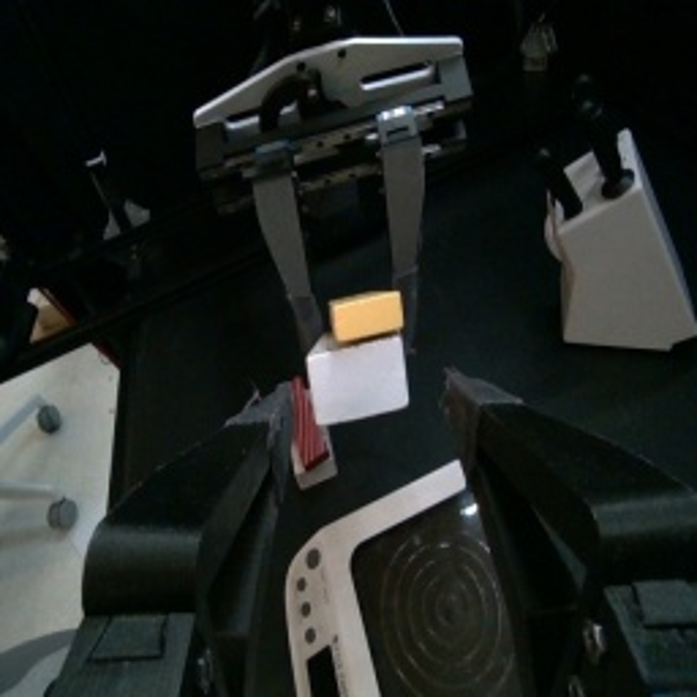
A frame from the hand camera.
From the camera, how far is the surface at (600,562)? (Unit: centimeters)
Approximately 7.0 centimeters.

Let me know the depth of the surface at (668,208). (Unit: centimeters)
Close to 51.4 centimeters.

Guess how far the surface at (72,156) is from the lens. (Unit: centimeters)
That's 71.6 centimeters.

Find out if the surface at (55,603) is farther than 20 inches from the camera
yes

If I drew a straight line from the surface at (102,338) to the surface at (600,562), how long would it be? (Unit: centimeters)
Around 70.0 centimeters, point to point.

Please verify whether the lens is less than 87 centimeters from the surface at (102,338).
yes

